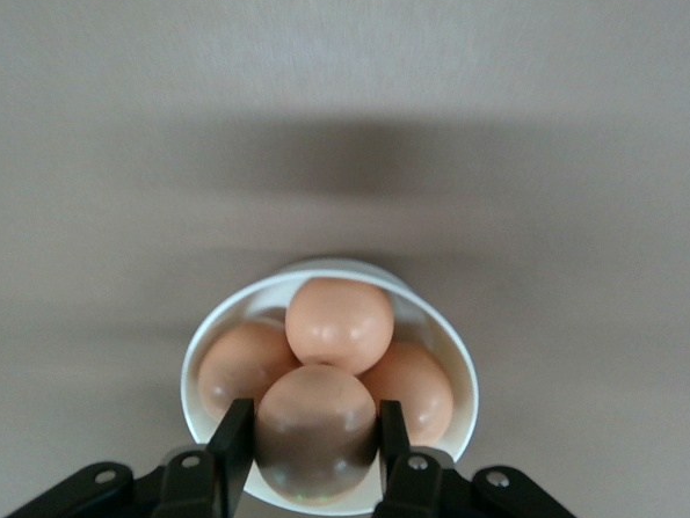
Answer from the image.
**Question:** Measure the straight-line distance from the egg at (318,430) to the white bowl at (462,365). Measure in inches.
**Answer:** About 2.8 in.

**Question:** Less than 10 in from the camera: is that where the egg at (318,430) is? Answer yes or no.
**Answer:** Yes.

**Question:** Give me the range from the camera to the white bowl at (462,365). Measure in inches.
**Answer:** About 7.1 in.

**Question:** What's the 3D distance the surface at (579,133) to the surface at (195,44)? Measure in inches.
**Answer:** About 6.3 in.

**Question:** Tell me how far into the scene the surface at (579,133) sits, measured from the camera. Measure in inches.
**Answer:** About 7.2 in.

